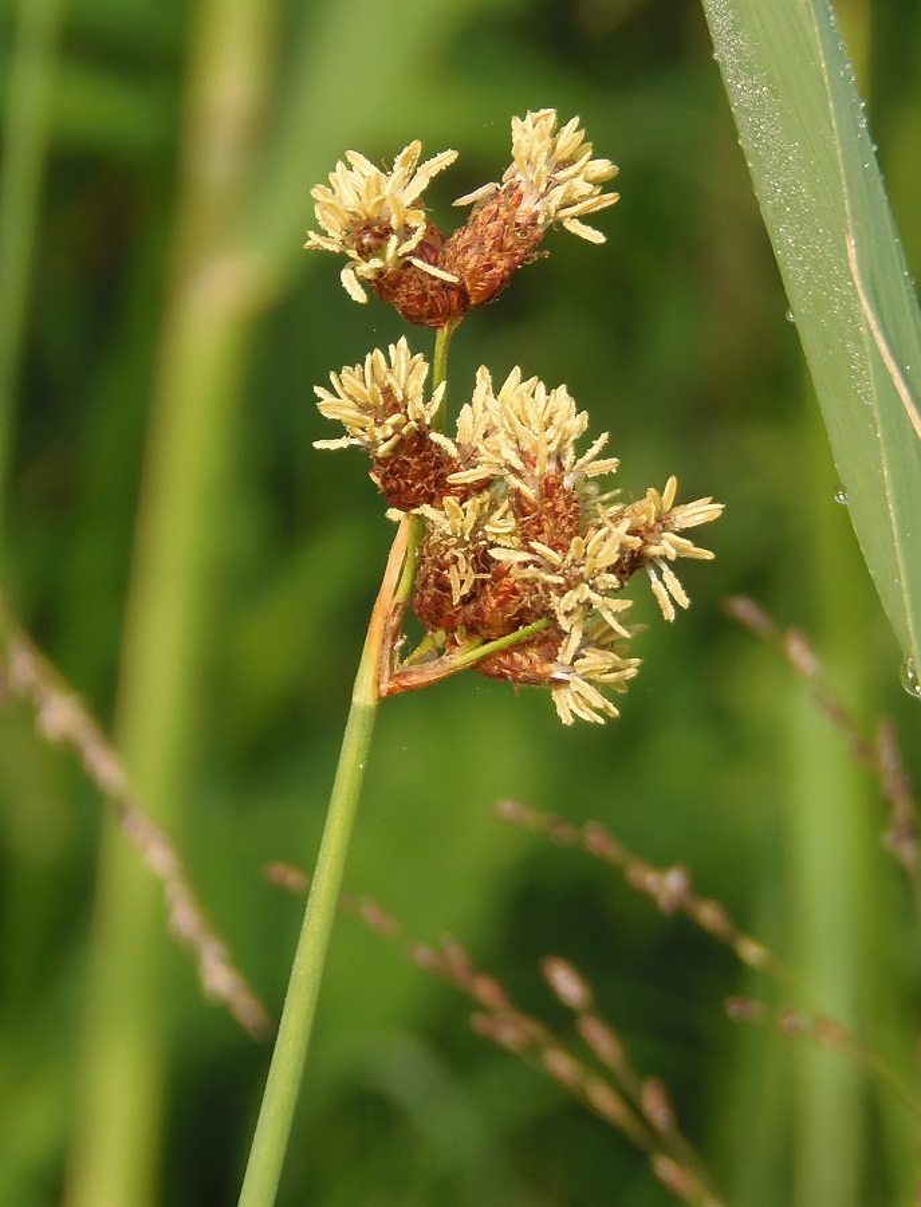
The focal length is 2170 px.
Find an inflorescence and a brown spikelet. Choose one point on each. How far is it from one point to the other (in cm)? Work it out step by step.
Inflorescence: at (506, 437), depth ≈ 12.5 cm
Brown spikelet: at (492, 244), depth ≈ 12.9 cm
Gap in the image plane ≈ 1.2 cm
Depth gap = 12.9 − 12.5 = 0.4 cm
Straight-line distance = √(gap in the image plane² + depth gap²) = √(1.2² + 0.4²) = 1.3 cm
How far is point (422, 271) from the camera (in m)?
0.128
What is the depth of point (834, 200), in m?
0.120
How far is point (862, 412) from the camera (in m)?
0.122
